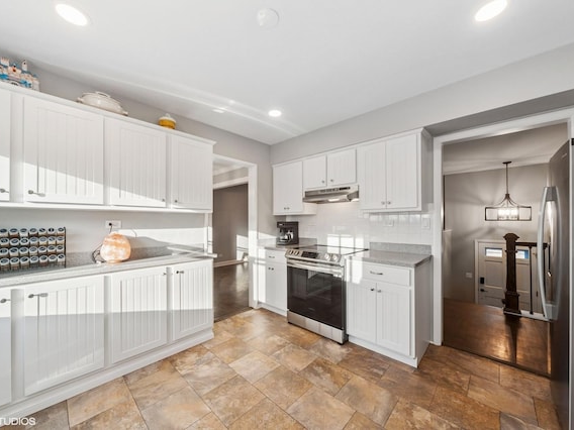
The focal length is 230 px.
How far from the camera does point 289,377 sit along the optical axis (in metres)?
2.02

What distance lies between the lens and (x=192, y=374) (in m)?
2.01

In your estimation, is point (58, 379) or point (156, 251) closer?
point (58, 379)

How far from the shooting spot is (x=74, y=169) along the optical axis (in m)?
1.83

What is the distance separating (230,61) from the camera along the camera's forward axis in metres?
1.90

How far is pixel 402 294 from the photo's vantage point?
2.24 m

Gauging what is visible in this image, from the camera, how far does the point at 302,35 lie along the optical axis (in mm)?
1662

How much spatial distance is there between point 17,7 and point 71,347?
2.30m

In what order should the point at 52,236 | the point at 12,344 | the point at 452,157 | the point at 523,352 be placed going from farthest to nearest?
the point at 452,157 > the point at 523,352 > the point at 52,236 > the point at 12,344

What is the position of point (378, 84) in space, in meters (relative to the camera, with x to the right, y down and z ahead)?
(0.86, -1.24, 2.28)

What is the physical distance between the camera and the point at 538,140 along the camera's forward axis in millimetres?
3571

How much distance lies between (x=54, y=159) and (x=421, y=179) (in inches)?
129

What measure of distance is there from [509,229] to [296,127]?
16.9 ft

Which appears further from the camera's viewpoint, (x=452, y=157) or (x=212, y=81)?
(x=452, y=157)

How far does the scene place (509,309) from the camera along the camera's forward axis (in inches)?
139

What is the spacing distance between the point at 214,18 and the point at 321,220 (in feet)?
8.95

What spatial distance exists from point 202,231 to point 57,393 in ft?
6.14

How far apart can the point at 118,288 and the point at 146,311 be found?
1.12 feet

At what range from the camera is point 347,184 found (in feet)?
9.88

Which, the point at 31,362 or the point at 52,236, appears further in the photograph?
the point at 52,236

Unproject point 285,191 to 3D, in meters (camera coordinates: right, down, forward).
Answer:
(-0.04, -0.38, 3.72)

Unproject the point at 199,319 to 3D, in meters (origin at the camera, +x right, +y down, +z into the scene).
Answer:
(-0.96, 1.13, 2.51)

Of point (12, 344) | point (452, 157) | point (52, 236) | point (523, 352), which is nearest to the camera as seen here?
point (12, 344)
